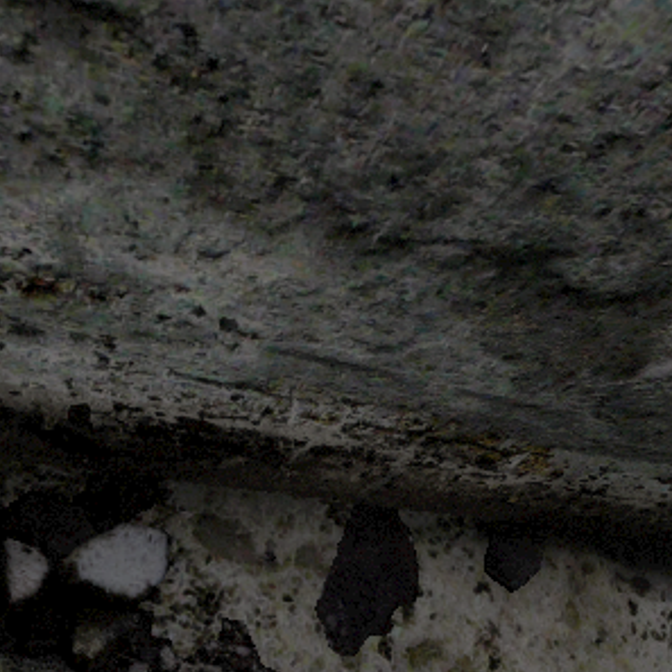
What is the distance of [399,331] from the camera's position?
145cm

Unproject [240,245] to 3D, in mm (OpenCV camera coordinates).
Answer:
(-161, -154, 1247)

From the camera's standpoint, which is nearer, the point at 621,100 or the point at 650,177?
the point at 621,100

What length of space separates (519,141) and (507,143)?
0.06 ft

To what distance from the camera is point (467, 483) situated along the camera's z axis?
6.55ft

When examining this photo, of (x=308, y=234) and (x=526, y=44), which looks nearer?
(x=526, y=44)

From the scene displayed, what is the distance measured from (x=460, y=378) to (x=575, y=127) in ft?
2.16

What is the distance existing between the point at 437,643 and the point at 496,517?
445mm

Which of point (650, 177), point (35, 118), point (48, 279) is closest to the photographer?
point (35, 118)

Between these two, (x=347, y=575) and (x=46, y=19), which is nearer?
(x=46, y=19)

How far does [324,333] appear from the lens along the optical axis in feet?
4.75

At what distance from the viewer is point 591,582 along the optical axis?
2.19 m

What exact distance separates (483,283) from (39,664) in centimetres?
123

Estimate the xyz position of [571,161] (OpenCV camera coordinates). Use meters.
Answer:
(0.37, -0.27, 1.13)

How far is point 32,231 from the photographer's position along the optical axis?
121 cm

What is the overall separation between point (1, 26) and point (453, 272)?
0.80m

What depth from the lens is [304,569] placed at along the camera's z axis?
75.0 inches

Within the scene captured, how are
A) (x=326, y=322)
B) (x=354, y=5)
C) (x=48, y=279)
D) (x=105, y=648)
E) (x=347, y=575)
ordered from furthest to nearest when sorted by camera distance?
1. (x=347, y=575)
2. (x=105, y=648)
3. (x=326, y=322)
4. (x=48, y=279)
5. (x=354, y=5)

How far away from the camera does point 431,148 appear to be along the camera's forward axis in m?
1.10

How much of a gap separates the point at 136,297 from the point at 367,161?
51 centimetres

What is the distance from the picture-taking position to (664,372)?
62.8 inches

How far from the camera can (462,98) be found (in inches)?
40.6

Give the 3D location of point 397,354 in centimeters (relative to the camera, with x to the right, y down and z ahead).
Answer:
(13, 4, 151)
